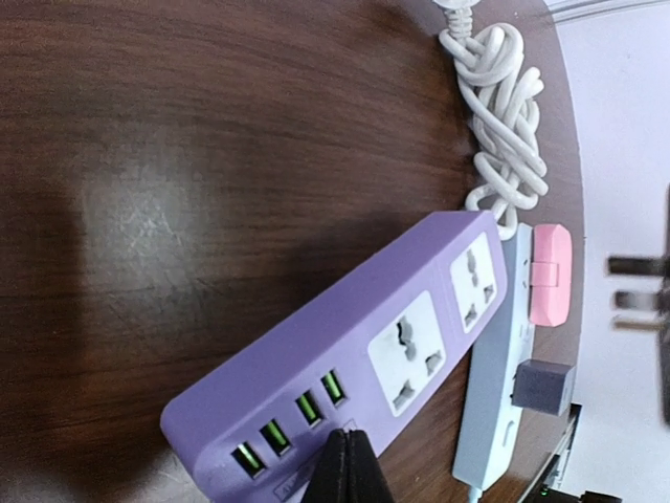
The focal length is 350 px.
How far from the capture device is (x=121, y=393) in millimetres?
82

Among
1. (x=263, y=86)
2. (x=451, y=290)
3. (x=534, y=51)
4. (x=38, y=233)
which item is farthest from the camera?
(x=534, y=51)

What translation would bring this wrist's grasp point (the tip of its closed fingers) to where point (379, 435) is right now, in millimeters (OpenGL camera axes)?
(11, -5, -14)

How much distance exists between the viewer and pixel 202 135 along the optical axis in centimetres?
9.7

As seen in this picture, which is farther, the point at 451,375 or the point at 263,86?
the point at 451,375

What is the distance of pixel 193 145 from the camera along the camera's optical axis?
9.5cm

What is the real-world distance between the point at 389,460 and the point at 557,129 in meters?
0.391

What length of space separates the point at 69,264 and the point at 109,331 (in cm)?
2.1

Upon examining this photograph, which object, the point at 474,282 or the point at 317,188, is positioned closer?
the point at 317,188

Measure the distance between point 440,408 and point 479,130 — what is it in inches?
6.43

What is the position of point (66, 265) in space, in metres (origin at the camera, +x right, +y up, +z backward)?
(-0.073, -0.001, -0.073)

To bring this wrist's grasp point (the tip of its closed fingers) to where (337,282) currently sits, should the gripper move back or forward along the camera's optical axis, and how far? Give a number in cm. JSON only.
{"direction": "forward", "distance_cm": 3.1}

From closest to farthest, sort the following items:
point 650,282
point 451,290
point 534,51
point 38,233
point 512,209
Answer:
point 38,233 < point 451,290 < point 512,209 < point 534,51 < point 650,282

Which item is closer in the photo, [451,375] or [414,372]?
[414,372]

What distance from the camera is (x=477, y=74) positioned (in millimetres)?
169

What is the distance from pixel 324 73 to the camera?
0.412ft

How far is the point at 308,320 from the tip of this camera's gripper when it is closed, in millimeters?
40

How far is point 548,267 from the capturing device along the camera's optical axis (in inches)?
7.41

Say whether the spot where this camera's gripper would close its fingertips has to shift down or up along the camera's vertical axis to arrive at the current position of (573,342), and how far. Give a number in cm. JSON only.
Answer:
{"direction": "down", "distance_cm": 6.0}

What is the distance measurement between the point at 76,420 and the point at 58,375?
0.014m

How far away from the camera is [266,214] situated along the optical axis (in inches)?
4.44

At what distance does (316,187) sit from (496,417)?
0.167 metres

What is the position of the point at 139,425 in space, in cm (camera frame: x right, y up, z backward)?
(-6.1, -4.9, -8.5)

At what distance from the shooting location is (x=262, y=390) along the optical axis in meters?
0.084

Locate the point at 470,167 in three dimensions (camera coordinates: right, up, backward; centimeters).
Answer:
(7.6, 5.7, -19.8)

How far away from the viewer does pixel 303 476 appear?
0.286ft

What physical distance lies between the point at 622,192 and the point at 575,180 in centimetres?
10.6
